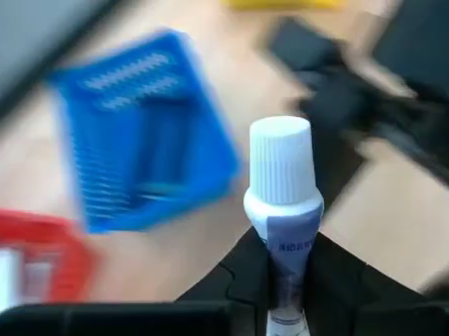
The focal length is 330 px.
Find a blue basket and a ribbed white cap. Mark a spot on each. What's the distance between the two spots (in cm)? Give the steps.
Blue basket: at (157, 165), depth: about 28.6 cm
Ribbed white cap: at (282, 162), depth: about 7.8 cm
Difference across the image: about 9.2 cm
Depth difference = 28.6 - 7.8 = 20.8 cm
Distance = sqrt(difference across the image^2 + depth difference^2) = sqrt(9.2^2 + 20.8^2) = 22.7 cm
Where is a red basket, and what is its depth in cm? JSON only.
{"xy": [43, 233], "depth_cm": 23.7}
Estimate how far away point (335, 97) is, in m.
0.13
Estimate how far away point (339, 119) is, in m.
0.12
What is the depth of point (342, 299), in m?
0.06
